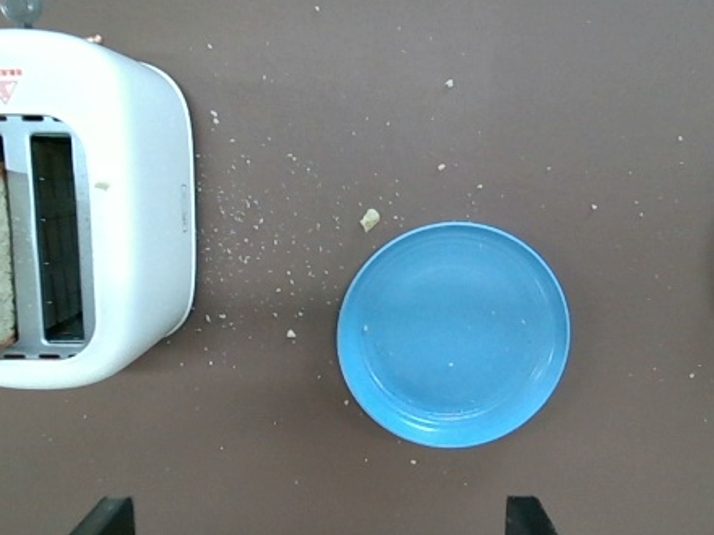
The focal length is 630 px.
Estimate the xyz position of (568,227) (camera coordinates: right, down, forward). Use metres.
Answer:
(0.184, -0.034, 0.543)

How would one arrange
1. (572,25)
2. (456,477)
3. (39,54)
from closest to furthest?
(39,54)
(572,25)
(456,477)

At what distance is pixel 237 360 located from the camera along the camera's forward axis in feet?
1.836

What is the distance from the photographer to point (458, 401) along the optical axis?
0.559 meters

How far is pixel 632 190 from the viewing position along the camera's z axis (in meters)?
0.538

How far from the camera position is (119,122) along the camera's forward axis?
377 millimetres

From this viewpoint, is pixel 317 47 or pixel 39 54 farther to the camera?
pixel 317 47

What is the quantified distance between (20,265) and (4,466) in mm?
289

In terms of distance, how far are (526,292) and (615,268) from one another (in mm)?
85

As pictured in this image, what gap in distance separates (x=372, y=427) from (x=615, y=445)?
0.739ft

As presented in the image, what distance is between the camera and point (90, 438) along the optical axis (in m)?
0.571

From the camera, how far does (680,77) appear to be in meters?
0.524

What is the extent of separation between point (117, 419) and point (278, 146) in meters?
0.285

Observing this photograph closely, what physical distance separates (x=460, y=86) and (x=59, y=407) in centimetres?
45.3

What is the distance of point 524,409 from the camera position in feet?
1.788

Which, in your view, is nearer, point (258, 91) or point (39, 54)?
point (39, 54)

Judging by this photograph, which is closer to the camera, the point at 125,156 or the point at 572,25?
the point at 125,156

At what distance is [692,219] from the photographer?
54.2cm

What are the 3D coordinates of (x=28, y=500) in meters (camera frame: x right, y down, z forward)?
(-0.305, 0.216, 0.580)

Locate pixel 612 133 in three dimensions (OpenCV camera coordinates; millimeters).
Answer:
(217, -113, 530)

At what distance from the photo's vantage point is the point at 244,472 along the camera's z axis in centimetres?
57.6

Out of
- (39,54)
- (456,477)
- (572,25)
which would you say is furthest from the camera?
(456,477)

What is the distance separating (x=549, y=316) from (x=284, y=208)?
24.5cm
